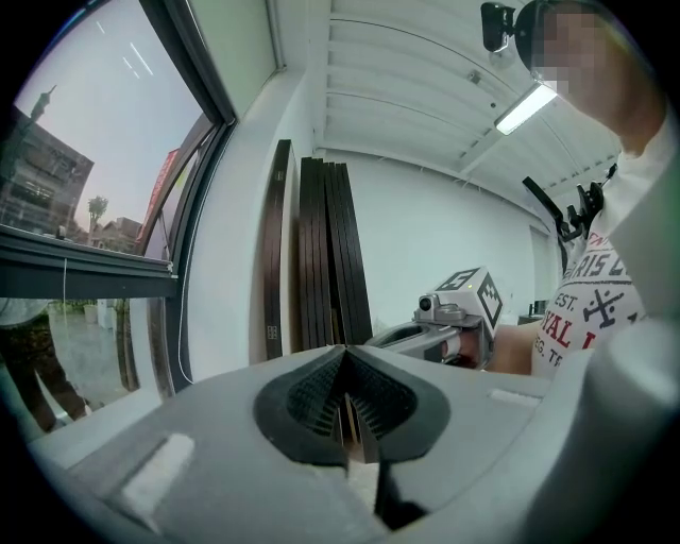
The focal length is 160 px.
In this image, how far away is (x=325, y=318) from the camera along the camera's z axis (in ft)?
2.22

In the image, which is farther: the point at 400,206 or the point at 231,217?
the point at 400,206

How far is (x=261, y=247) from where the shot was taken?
610 mm

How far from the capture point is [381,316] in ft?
5.04

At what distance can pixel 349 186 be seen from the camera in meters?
0.76

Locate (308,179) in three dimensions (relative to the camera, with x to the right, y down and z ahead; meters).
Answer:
(-0.165, -0.458, 0.746)

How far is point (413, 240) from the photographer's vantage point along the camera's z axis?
5.512ft

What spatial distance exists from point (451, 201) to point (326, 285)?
7.066ft

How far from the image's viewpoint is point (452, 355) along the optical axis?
0.14 m

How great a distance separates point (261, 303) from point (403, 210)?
1730 mm

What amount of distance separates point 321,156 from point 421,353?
2.15 m

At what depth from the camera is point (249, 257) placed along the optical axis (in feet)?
1.85

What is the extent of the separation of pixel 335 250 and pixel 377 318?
3.529ft

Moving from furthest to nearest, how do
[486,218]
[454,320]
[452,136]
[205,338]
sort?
[486,218]
[452,136]
[205,338]
[454,320]

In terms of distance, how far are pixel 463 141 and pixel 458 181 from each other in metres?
0.64

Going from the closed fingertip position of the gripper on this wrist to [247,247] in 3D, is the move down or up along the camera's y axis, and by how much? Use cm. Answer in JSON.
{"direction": "up", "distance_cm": 13.4}

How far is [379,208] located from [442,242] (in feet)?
2.81

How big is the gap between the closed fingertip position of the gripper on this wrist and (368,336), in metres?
0.63

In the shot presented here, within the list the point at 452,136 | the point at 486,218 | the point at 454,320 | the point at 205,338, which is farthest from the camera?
the point at 486,218

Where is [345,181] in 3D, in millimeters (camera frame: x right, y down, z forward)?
(24, -450, 761)

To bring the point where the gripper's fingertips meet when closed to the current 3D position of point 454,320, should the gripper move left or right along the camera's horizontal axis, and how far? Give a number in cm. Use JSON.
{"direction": "right", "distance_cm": 11.7}

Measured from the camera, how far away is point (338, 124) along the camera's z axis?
1.49 metres

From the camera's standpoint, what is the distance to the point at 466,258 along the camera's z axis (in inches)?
67.74

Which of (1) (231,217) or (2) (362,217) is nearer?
(1) (231,217)

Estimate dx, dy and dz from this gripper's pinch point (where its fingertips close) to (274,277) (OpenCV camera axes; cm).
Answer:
(-25.6, -1.9, 46.2)

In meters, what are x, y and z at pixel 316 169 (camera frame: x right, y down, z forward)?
(-0.131, -0.522, 0.758)

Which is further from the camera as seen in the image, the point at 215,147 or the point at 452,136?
the point at 452,136
